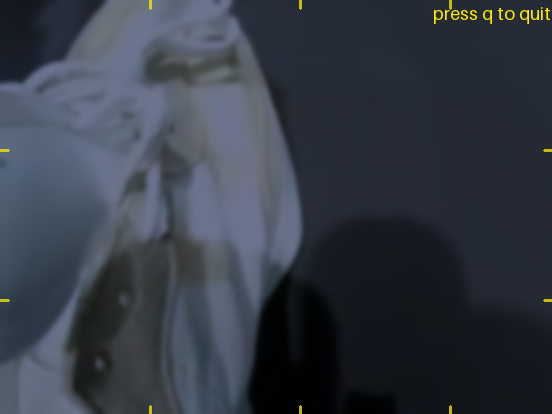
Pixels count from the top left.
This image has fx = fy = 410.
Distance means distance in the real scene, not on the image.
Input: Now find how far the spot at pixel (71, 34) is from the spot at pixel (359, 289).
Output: I get 236 mm.
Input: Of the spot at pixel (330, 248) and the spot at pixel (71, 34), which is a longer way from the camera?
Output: That's the spot at pixel (71, 34).
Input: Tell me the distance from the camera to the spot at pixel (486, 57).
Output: Depth: 210 mm.
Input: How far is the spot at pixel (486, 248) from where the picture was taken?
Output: 178 mm, roughly.
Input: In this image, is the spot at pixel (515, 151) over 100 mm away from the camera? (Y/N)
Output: Y.
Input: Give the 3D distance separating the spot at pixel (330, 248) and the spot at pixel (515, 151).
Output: Around 114 mm.
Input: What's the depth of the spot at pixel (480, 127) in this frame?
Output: Around 196 mm.
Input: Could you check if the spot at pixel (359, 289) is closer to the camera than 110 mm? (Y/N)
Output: N.
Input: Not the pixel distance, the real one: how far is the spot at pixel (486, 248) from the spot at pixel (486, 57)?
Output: roughly 115 mm
